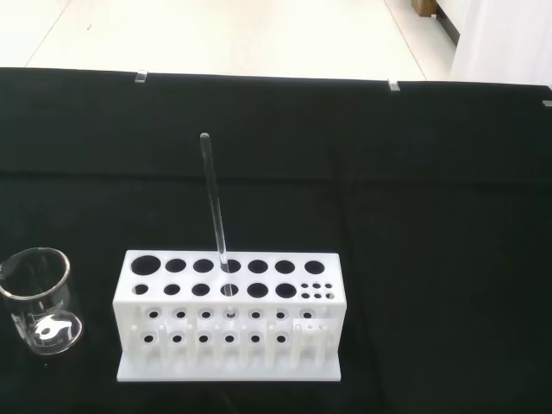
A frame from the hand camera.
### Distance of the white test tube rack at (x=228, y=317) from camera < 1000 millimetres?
Yes.

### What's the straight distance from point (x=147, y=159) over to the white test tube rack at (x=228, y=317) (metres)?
Close to 0.382 metres.

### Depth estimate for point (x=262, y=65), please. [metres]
The depth is 2.788 metres.

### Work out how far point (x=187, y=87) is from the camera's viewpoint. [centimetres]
Close to 100.6 centimetres.

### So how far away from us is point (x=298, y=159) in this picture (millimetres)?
Estimated at 851 millimetres.

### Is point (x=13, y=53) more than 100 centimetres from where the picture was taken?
Yes.

